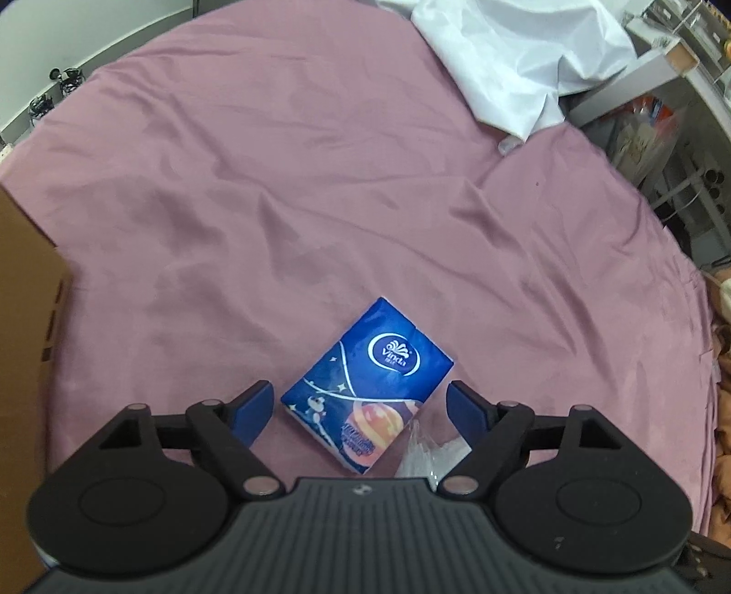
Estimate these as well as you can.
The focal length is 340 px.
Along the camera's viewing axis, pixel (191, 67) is 0.223 meters out.
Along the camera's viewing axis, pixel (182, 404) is 0.148 meters out.
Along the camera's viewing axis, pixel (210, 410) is 0.091 meters out.
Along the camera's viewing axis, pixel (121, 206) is 0.169 meters out.
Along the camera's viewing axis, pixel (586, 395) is 0.199 meters out.
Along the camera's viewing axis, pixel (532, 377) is 0.194 meters out.
